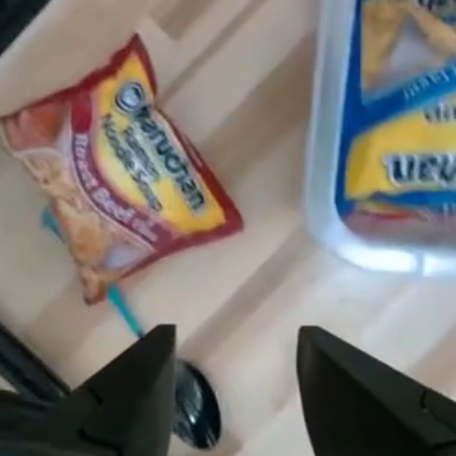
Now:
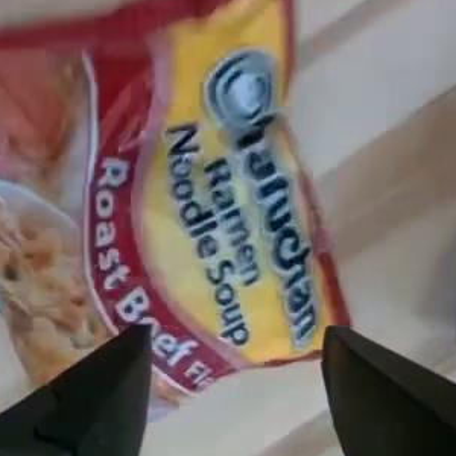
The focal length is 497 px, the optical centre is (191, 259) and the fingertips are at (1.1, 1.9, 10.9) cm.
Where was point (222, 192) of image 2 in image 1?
[132, 141]
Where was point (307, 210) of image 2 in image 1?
[179, 145]
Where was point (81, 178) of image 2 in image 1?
[66, 142]
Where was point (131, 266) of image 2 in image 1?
[96, 178]
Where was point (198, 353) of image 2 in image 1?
[137, 215]
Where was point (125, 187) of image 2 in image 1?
[87, 149]
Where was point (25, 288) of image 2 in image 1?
[52, 187]
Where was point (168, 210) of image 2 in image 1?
[108, 151]
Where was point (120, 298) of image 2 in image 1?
[94, 192]
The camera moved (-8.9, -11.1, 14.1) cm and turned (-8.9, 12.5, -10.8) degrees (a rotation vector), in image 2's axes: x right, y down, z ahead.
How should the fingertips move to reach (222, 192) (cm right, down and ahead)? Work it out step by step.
In image 1: (132, 141)
Lens distortion: small
Corrected for the turn = (132, 141) rotated by (8.9, -12.5, 10.8) degrees = (45, 27)
Parallax in x = 45 − 222 = -177 px
Pixels from centre = 45 − 191 = -146 px
Depth = (focal length × move right − pixels from centre × move ahead) ÷ parallax = (497 × (-8.9) − (-146) × 14.1) ÷ (-177) = (-4423.3 − (-2058.6)) ÷ (-177) = -2364.7 ÷ (-177) = 13.4 cm
Right of the camera = (x − centre x) × depth ÷ focal length = (222 − 191) × 13.4 ÷ 497 = 0.8 cm
Down from the camera = (y − centre y) × depth ÷ focal length = (192 − 259) × 13.4 ÷ 497 = -1.8 cm
Offset = (right, down, depth) − fingertips = (0.8, -1.8, 13.4) − (1.1, 1.9, 10.9) = (-0.3, -3.7, 2.5) cm
Would closing now pinch that exact spot? no
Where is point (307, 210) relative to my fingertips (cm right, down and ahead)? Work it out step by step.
In image 1: (179, 145)
Lens distortion: small
Corrected for the turn = (179, 145) rotated by (8.9, -12.5, 10.8) degrees = (96, 45)
Parallax in x = 96 − 307 = -211 px
Pixels from centre = 96 − 191 = -95 px
Depth = (focal length × move right − pixels from centre × move ahead) ÷ parallax = (497 × (-8.9) − (-95) × 14.1) ÷ (-211) = (-4423.3 − (-1339.5)) ÷ (-211) = -3083.8 ÷ (-211) = 14.6 cm
Right of the camera = (x − centre x) × depth ÷ focal length = (307 − 191) × 14.6 ÷ 497 = 3.4 cm
Down from the camera = (y − centre y) × depth ÷ focal length = (210 − 259) × 14.6 ÷ 497 = -1.4 cm
Offset = (right, down, depth) − fingertips = (3.4, -1.4, 14.6) − (1.1, 1.9, 10.9) = (2.3, -3.3, 3.7) cm
Would closing now pinch that exact spot? no
